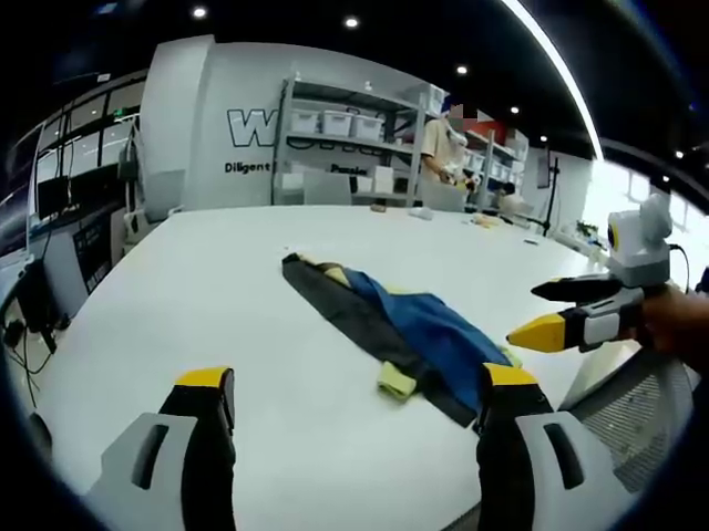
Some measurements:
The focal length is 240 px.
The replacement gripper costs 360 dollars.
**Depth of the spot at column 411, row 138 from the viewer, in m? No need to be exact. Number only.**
2.6

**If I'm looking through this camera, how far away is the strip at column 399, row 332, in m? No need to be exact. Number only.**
0.3

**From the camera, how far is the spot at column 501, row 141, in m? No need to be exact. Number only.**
3.7

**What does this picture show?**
It shows a wide-angle view of a white table with a crumpled piece of fabric on it, yellow-tipped grippers close by, and shelves in the room behind.

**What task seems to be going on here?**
Grippers seem to be getting ready to handle or fold a piece of clothing or cloth on a table.

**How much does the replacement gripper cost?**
The replacement gripper costs 360 dollars.

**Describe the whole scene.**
A wide white table fills much of the view, with a crumpled blue, dark grey and yellow-green cloth item lying on it and yellow-tipped grippers around it. Behind the table are metal shelves with white bins, a white wall with dark lettering, and someone standing near the shelves. The ceiling is dark with small round lights and a long curved light.

